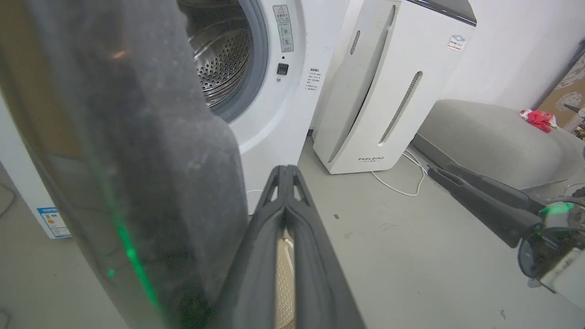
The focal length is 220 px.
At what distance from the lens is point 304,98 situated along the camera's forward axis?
1.649 ft

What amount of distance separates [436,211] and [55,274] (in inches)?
50.32

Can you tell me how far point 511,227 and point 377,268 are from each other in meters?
0.634

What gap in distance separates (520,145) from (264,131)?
1180mm

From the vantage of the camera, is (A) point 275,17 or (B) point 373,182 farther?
(B) point 373,182

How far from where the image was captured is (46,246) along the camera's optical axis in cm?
50.9

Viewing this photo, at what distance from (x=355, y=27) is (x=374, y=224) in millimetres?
729

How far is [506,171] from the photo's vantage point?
3.250 ft

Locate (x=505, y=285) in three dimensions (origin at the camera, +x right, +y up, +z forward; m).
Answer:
(0.762, -0.447, 0.740)

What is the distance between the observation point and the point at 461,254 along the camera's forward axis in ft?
2.649

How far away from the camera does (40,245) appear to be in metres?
0.507

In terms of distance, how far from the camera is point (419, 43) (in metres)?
0.684

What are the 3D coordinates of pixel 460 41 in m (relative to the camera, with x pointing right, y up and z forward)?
(0.564, 0.387, 0.707)

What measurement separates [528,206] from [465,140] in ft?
3.935

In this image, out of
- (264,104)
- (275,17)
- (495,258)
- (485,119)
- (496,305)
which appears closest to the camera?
(275,17)

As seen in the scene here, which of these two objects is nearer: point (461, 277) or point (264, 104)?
point (264, 104)

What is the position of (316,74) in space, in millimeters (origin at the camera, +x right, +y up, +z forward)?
(57, 179, 475)

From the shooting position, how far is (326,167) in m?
1.026

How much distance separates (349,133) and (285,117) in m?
0.435

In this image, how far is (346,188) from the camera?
964 millimetres

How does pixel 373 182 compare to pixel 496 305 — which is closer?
pixel 496 305

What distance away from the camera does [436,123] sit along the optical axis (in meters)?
1.257

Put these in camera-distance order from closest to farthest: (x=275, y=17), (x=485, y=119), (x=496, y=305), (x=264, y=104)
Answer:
(x=275, y=17), (x=264, y=104), (x=496, y=305), (x=485, y=119)
